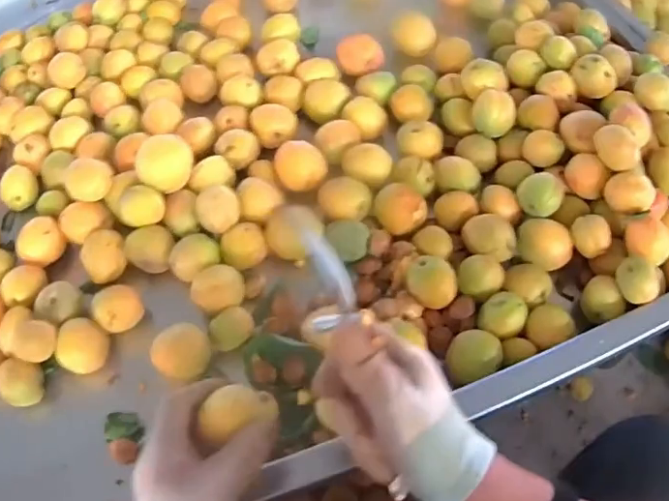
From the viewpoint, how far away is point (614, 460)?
16.60 inches

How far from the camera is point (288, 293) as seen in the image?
540 millimetres

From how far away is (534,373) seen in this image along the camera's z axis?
1.566 ft

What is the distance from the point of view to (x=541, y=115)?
0.586 m

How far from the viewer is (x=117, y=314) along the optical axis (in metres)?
0.505

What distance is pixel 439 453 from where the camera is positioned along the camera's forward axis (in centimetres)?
31.3
